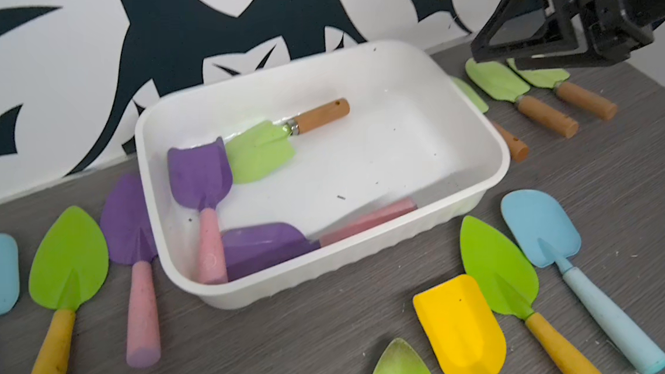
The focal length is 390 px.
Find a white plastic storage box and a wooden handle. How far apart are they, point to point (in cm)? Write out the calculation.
White plastic storage box: pixel (416, 144), depth ≈ 49.9 cm
Wooden handle: pixel (571, 93), depth ≈ 54.9 cm
Gap in the image plane ≈ 24.0 cm
Depth gap = 54.9 - 49.9 = 5.0 cm
Distance = √(gap in the image plane² + depth gap²) = √(24.0² + 5.0²) = 24.5 cm
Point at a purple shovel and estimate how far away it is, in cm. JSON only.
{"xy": [124, 222], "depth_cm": 42.1}
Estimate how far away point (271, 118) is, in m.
0.503
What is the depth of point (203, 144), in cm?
46.9
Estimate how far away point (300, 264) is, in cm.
32.1
